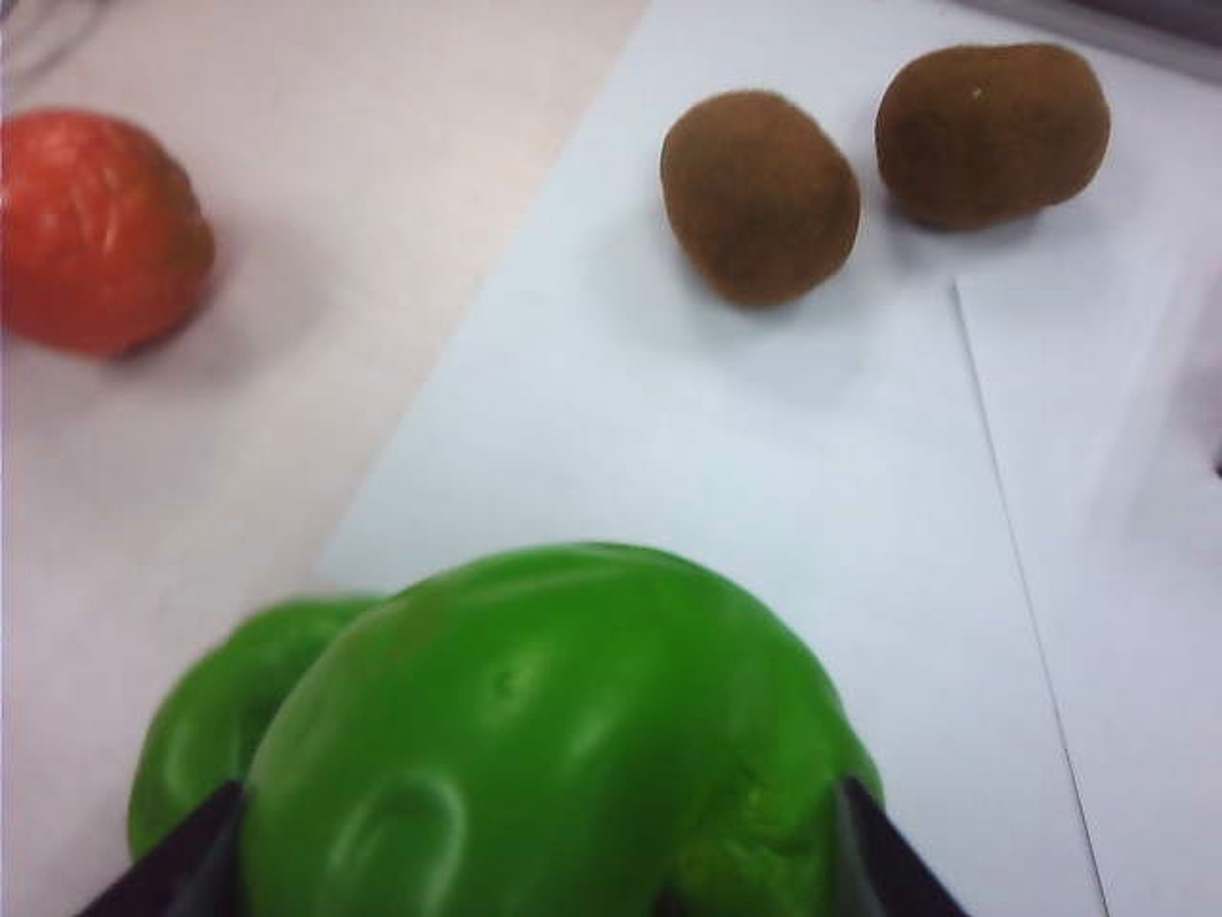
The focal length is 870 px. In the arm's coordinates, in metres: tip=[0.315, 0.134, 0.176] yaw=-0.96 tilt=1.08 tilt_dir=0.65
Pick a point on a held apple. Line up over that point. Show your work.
Held apple: at (554, 744)
Going straight down, the gripper lands at: (540, 793)
Error right in the image ≈ 0.004 m
Error up in the image ≈ 0.002 m
Image right, in the arm's axes = (cos(yaw), sin(yaw)) = (cos(-0.96), sin(-0.96)) = (0.574, -0.819)
Image up, in the arm's axes = (-sin(yaw), cos(yaw)) = (0.819, 0.574)
Move = error right × image right + error up × image up = 0.004 × (0.574, -0.819) + 0.002 × (0.819, 0.574) = (0.004, -0.002) m
New position = tip + move = (0.315, 0.134) + (0.004, -0.002) = (0.319, 0.132) m
Length of the move = √(0.004² + (-0.002)²) = 0.004 m
Already lined up (within 0.02 m)? 0.004 < 0.02, so yes
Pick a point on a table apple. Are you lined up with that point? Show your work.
Table apple: at (210, 717)
Going straight down, the gripper lands at: (540, 793)
Error right in the image ≈ -0.083 m
Error up in the image ≈ 0.026 m
Image right, in the arm's axes = (cos(yaw), sin(yaw)) = (cos(-0.96), sin(-0.96)) = (0.574, -0.819)
Image up, in the arm's axes = (-sin(yaw), cos(yaw)) = (0.819, 0.574)
Move = error right × image right + error up × image up = -0.083 × (0.574, -0.819) + 0.026 × (0.819, 0.574) = (-0.026, 0.083) m
New position = tip + move = (0.315, 0.134) + (-0.026, 0.083) = (0.289, 0.217) m
Length of the move = √((-0.026)² + 0.083²) = 0.087 m
Lined up (within 0.02 m)? 0.087 ≥ 0.02, so no
